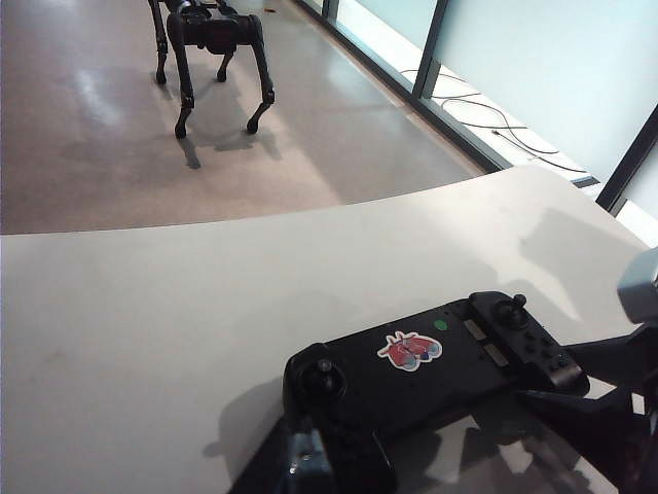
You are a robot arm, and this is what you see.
Prompt: What is the remaining forward travel for the fingers to reach the reddish sticker at 409,349?
A: 20.6 cm B: 31.1 cm
Response: A: 20.6 cm

Prompt: Is the reddish sticker at 409,349 to the gripper's left or to its right?
A: right B: left
Response: A: right

